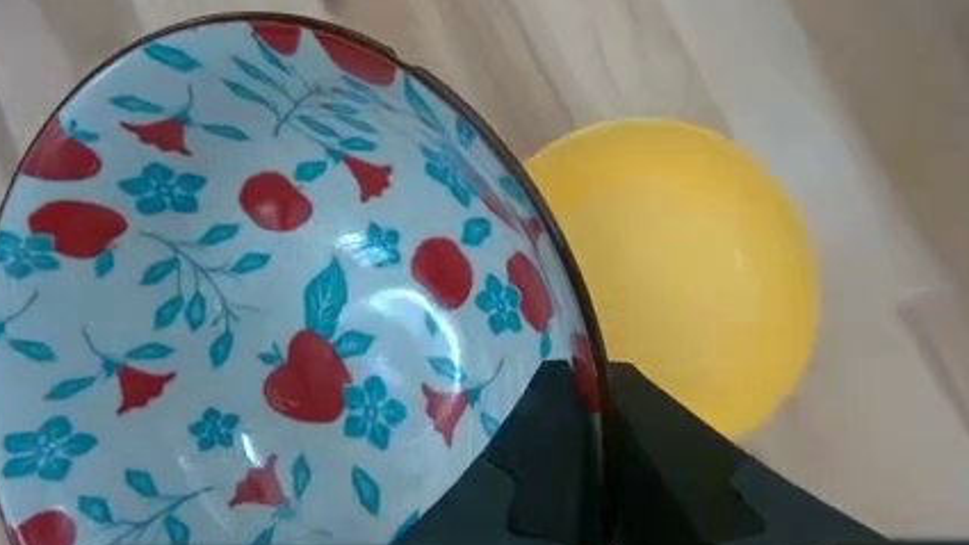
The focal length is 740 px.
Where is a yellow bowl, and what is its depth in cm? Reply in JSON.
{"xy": [676, 213], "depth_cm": 29.3}
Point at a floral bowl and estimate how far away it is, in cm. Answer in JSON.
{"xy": [283, 299], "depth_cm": 15.4}
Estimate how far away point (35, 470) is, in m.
0.140
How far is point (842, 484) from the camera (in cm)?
27.9
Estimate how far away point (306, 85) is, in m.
0.123
